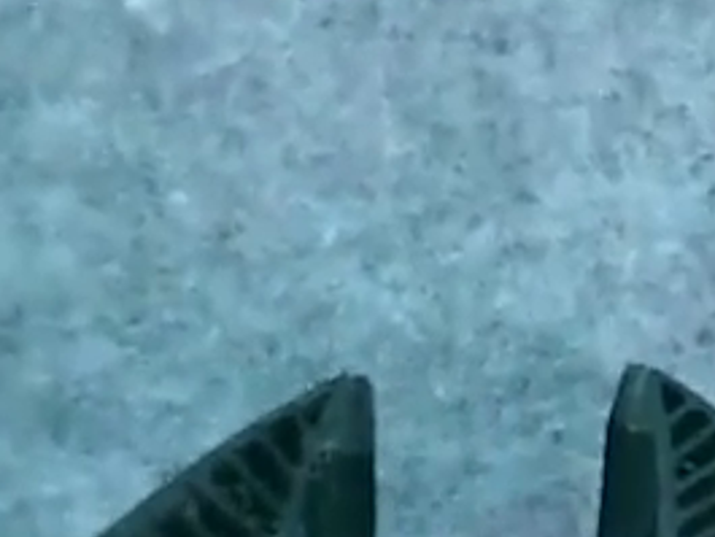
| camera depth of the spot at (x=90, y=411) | 12.6 centimetres |
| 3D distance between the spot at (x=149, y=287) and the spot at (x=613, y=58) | 5.5 centimetres |
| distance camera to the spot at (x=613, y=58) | 12.9 centimetres |
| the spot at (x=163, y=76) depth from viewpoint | 12.7 centimetres |
